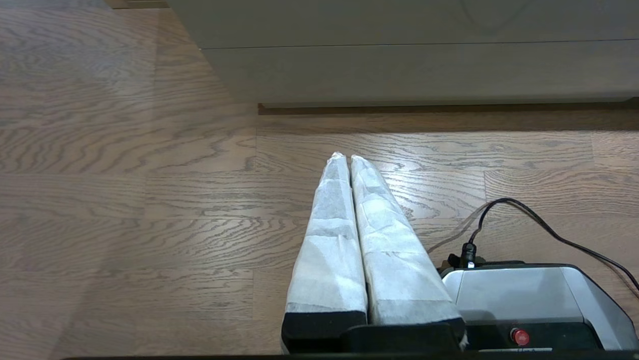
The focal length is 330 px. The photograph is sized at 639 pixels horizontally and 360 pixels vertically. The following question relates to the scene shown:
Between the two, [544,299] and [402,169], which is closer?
[544,299]

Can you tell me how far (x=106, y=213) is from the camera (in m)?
0.89

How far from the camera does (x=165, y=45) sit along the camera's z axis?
3.207 feet

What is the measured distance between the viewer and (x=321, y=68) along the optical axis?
663mm

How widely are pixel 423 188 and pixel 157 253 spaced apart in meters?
0.73

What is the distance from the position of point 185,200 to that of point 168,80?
356mm

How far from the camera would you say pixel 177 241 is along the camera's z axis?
87.7 cm

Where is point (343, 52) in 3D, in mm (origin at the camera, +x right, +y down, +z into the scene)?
(43, -232, 605)

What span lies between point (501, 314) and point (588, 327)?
0.513ft

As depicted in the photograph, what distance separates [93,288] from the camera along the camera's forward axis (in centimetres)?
86.1

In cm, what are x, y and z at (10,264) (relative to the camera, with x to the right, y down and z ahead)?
(-83.2, 22.9, 87.5)

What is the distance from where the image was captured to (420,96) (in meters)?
0.81

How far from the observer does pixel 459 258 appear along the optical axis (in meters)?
0.68

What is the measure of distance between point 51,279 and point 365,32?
994 millimetres

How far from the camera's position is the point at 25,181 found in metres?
0.91

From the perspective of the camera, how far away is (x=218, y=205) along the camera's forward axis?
89.0 cm

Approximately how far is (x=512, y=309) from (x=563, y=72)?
1.635ft

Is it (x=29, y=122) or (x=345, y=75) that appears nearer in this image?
(x=345, y=75)

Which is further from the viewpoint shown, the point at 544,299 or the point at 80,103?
the point at 80,103

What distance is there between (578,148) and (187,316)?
113.4cm

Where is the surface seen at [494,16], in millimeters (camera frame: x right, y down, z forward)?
(270, -252, 509)
